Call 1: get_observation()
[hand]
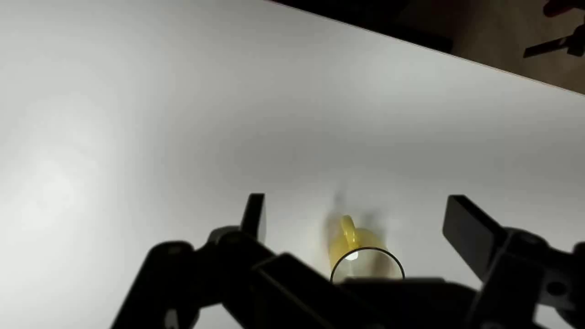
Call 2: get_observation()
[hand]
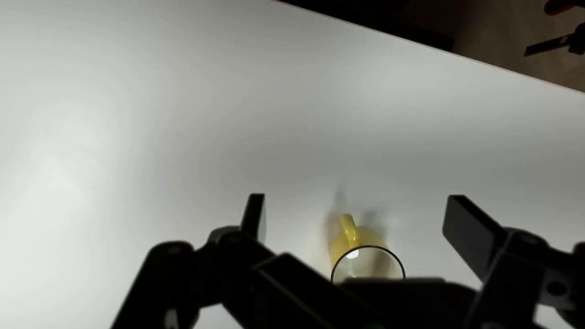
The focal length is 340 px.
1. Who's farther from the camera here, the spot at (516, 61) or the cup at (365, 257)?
It's the spot at (516, 61).
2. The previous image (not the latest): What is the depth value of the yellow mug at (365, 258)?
Close to 511 mm.
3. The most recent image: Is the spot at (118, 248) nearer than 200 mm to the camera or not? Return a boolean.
false
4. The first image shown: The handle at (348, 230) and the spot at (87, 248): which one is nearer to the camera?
The handle at (348, 230) is closest.
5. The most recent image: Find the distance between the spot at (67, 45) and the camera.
I'd estimate 470 mm.
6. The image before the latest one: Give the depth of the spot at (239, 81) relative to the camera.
The camera is 471 mm from the spot at (239, 81).
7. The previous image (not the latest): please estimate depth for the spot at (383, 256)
Maybe 490 mm.
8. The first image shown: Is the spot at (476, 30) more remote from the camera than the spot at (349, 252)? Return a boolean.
true
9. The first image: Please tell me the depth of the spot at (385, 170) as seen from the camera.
Its depth is about 489 mm.
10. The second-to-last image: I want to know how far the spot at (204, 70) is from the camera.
About 470 mm.
